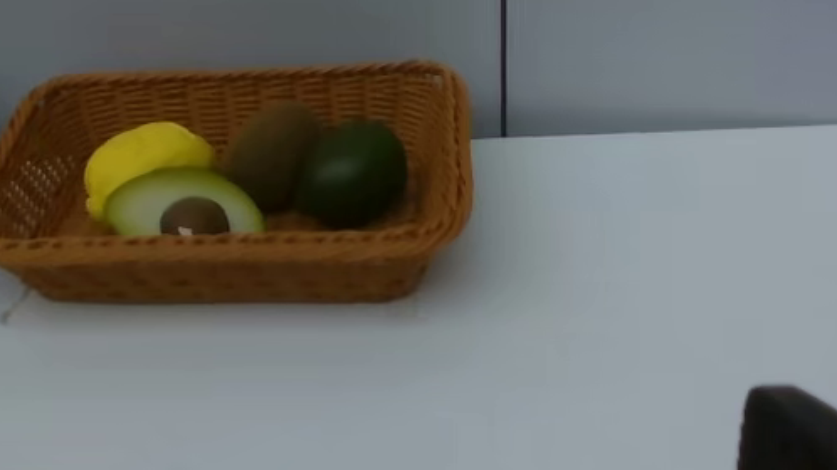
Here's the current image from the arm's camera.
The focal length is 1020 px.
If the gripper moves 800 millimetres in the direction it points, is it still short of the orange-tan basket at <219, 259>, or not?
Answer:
No
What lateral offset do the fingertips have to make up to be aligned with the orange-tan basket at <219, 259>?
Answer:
Left 44 millimetres
